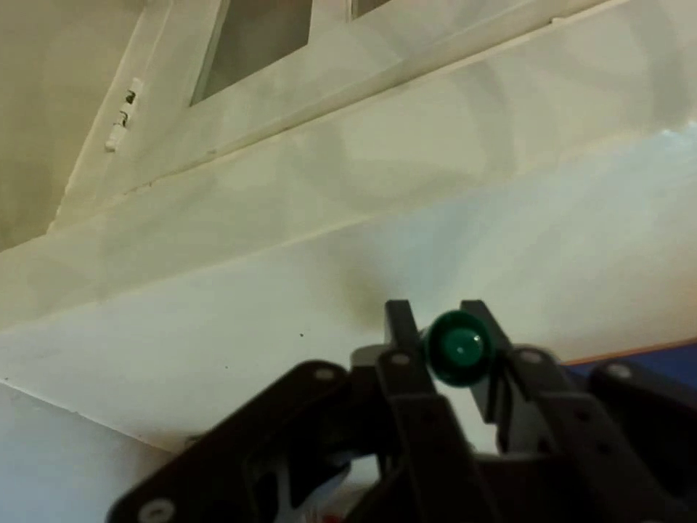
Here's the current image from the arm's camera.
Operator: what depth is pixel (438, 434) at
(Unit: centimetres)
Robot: Approximately 9.3 cm.
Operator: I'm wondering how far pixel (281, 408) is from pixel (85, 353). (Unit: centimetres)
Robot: Approximately 20.1 cm.
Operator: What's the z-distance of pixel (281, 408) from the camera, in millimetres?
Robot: It's 107 mm away.
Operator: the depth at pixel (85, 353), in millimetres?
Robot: Pixel (85, 353) sits about 268 mm away.
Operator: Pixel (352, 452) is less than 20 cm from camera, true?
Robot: yes
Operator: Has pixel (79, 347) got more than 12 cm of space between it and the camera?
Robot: yes
